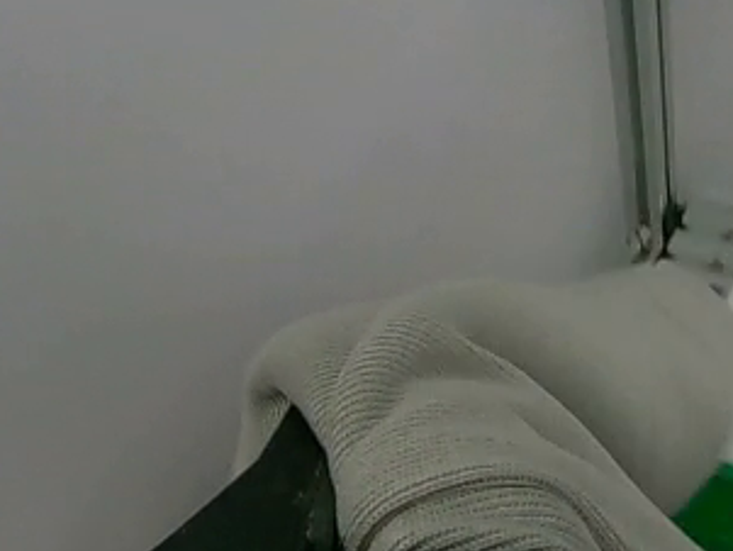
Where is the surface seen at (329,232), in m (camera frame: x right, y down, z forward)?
(-0.016, -0.018, 0.405)

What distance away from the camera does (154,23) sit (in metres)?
0.299

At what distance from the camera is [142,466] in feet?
1.130

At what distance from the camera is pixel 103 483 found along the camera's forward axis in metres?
0.331

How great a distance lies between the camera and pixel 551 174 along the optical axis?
22.75 inches

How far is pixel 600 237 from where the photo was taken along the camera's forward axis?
67.2 cm

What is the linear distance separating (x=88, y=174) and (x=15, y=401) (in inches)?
2.89

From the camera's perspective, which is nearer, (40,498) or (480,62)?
(40,498)

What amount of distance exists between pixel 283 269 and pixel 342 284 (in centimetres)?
4.3

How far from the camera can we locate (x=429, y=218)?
47.0cm

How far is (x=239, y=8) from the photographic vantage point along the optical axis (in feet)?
1.075

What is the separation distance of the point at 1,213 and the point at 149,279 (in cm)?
6.5

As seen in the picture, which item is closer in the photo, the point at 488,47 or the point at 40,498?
the point at 40,498

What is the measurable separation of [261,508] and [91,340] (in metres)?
0.231

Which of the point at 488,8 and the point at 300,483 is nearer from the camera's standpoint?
the point at 300,483

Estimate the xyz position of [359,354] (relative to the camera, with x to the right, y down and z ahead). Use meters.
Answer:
(-0.001, 0.009, 0.114)

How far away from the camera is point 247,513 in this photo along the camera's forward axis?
93 millimetres

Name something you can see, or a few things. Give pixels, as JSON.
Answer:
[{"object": "light grey knit trousers", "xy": [534, 418]}]
